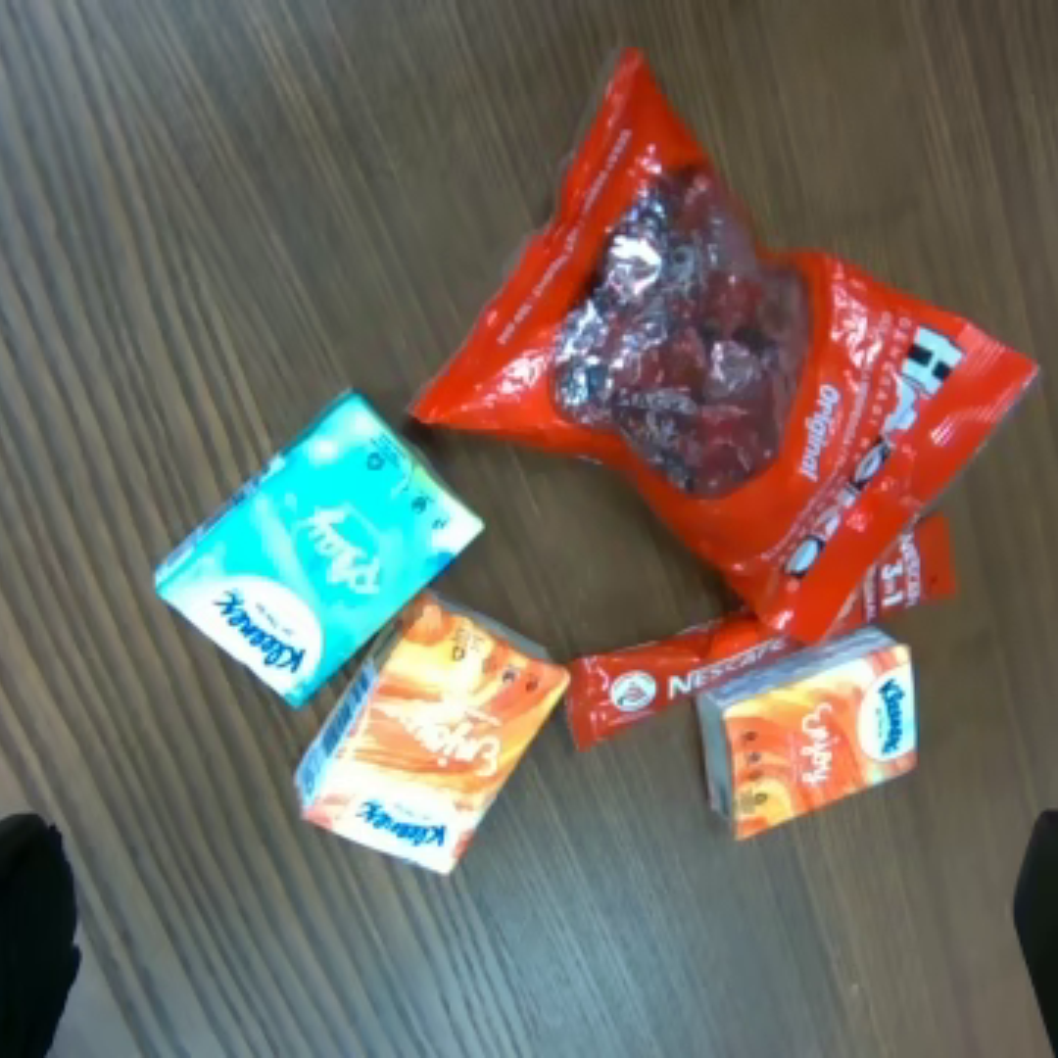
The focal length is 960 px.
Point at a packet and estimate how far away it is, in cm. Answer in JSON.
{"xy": [456, 689], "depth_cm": 27.6}
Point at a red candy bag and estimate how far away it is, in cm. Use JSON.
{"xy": [677, 354], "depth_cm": 26.3}
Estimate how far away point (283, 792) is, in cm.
29.7
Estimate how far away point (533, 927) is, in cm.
33.8
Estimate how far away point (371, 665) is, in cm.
27.7
